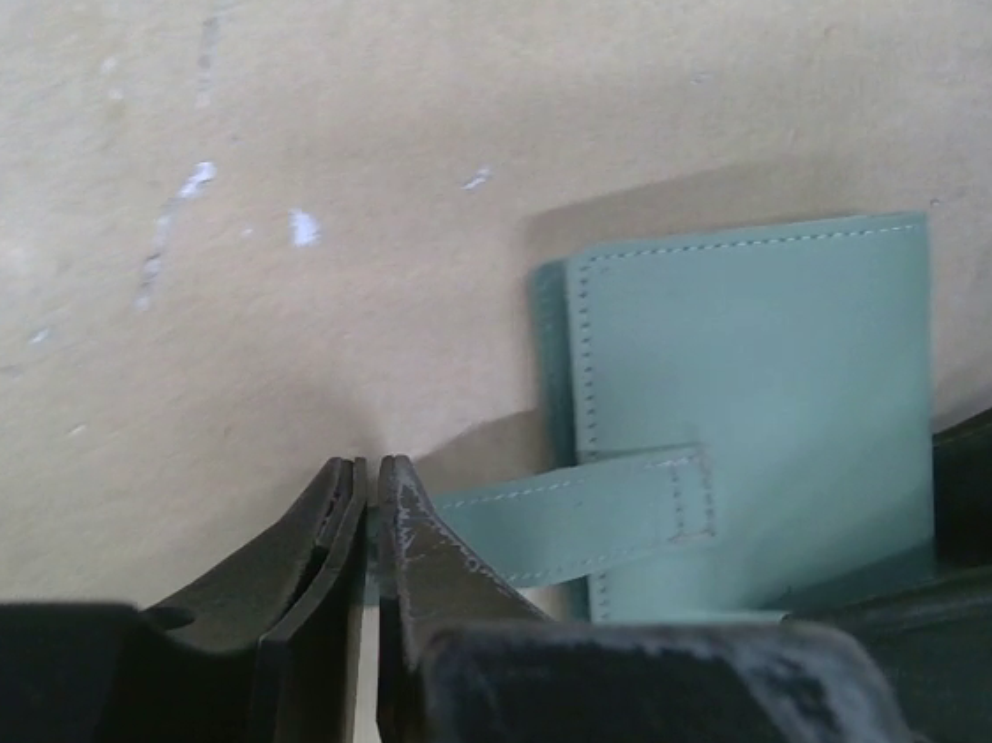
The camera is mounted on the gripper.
1. Is the gripper lined up with the soft sage-green fold-over card holder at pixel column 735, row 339 to within 0.04 m?
No
2. Tell me how much farther the gripper must advance to line up with the soft sage-green fold-over card holder. A rough figure will do.
0.02 m
